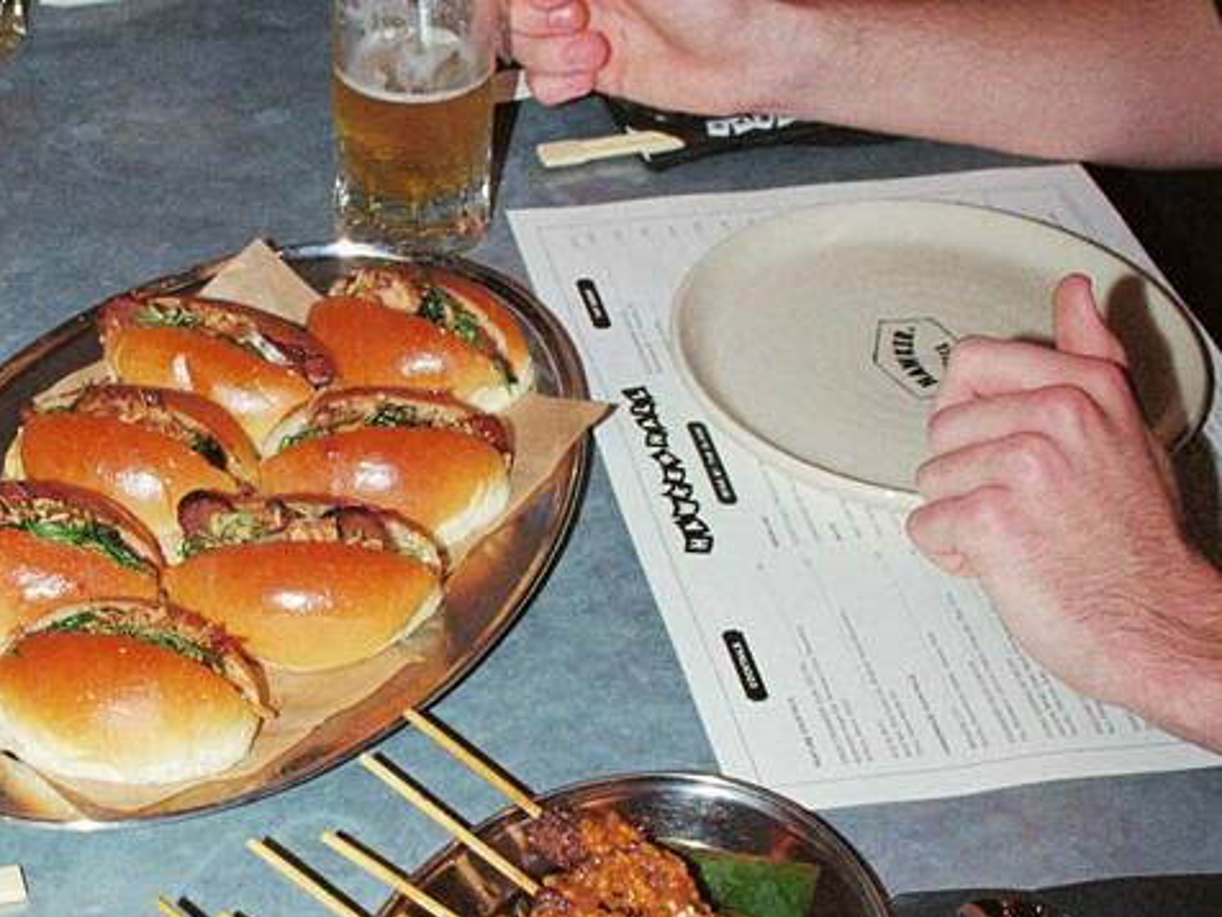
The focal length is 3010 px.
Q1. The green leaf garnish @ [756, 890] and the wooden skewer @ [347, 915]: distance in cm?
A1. 14.2 centimeters

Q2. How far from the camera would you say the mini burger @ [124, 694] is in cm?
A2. 107.3 centimeters

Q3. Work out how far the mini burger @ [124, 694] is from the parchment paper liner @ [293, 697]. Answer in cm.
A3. 7.8 centimeters

